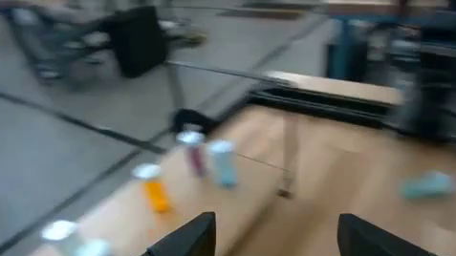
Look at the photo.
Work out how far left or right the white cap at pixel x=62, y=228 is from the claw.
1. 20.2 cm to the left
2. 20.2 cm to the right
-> 1. 20.2 cm to the left
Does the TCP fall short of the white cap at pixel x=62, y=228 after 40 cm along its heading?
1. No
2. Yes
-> 1. No
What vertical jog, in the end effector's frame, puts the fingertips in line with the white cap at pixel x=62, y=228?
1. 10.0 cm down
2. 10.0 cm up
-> 1. 10.0 cm down
